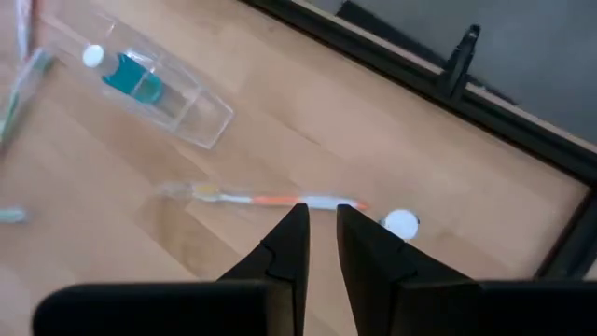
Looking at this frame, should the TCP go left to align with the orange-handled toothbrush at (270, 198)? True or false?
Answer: true
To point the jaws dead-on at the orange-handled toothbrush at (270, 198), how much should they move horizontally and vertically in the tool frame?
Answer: left: 3.9 cm / down: 8.8 cm
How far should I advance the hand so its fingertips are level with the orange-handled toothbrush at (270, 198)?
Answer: 19.0 cm
